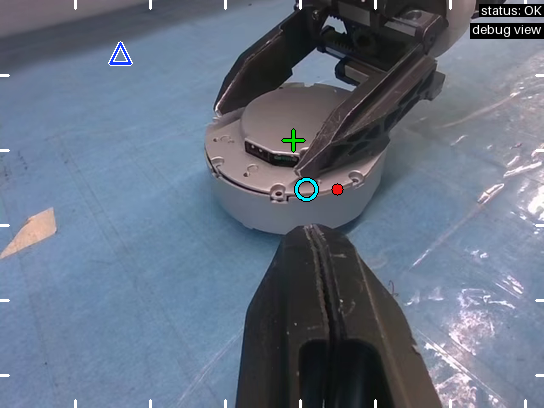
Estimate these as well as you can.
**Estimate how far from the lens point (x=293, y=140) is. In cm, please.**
15.1

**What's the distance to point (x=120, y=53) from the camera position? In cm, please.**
38.6

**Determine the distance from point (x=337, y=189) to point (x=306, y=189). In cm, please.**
1.3

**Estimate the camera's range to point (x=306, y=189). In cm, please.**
14.1

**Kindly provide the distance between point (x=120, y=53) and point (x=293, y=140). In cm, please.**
33.5

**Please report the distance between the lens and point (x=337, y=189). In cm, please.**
14.2

